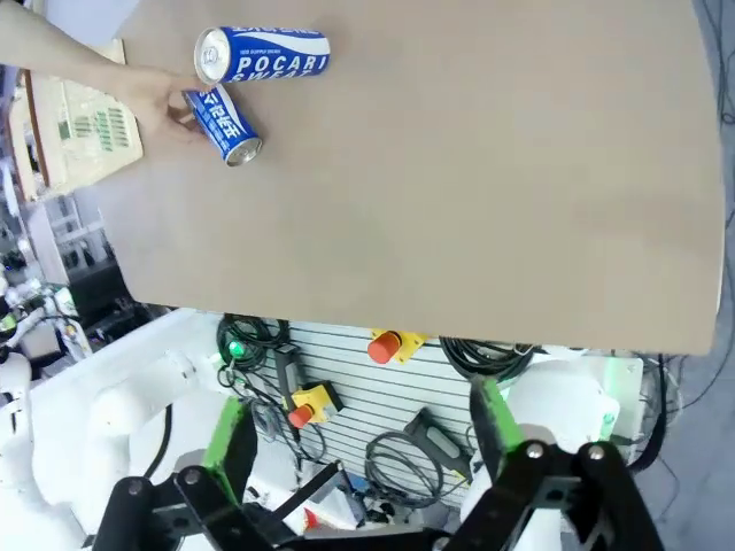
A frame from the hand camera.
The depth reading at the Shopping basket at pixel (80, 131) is 55 cm.
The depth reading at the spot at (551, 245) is 34 cm.
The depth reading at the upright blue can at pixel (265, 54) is 31 cm.
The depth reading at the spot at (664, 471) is 127 cm.
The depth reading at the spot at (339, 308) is 52 cm.
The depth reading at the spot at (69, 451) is 128 cm.
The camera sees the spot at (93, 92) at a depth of 55 cm.
